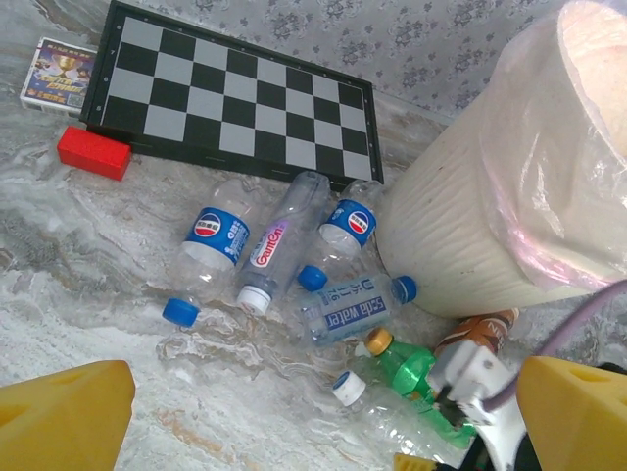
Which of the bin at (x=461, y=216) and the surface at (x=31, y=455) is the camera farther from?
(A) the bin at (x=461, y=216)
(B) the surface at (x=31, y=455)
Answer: (A)
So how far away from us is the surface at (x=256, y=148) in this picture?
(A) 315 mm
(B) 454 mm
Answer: (B)
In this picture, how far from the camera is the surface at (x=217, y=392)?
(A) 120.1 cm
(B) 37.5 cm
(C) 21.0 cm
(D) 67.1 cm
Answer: (B)
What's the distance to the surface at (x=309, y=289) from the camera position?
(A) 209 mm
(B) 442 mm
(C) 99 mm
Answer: (B)
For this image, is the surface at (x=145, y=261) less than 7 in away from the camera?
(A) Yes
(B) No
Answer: (B)
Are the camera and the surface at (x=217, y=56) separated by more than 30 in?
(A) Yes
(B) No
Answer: (B)
